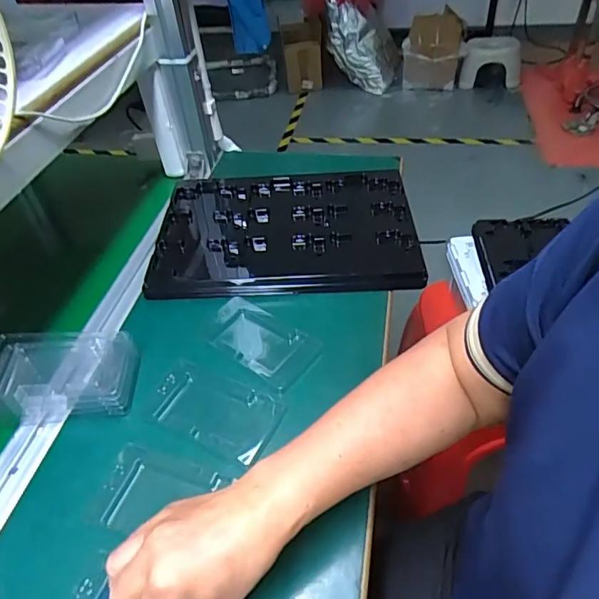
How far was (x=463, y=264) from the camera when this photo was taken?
2.694 feet

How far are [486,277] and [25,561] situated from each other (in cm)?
69.8

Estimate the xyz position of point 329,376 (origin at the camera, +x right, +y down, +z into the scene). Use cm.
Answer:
(3.0, 7.8, 50.5)

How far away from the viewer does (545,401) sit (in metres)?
0.25

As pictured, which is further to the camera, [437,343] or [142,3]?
[142,3]

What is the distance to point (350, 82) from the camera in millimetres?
2473

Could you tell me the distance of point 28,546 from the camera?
15.46 inches

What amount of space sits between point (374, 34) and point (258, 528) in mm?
2297

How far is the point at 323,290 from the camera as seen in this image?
57.7 centimetres

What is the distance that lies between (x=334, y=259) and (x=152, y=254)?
22.9 cm

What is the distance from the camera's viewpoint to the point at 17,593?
36.4 cm

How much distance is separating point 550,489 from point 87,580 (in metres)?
0.33

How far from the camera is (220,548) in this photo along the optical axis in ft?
1.01

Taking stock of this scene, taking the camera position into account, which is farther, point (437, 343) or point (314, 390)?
point (314, 390)

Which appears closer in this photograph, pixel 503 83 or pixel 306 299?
pixel 306 299

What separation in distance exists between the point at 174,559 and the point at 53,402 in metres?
0.23

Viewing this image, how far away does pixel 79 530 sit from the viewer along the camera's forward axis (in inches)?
15.66

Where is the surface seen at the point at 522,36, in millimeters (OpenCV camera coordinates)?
(1032, -1217, 2284)

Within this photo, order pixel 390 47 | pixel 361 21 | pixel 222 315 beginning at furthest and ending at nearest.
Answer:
pixel 390 47 > pixel 361 21 > pixel 222 315

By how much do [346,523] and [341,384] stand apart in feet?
0.48

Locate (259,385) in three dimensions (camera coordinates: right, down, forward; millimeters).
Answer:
(-39, 85, 486)

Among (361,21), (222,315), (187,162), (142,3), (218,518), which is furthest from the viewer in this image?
(361,21)

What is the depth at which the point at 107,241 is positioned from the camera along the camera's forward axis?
2.875 feet
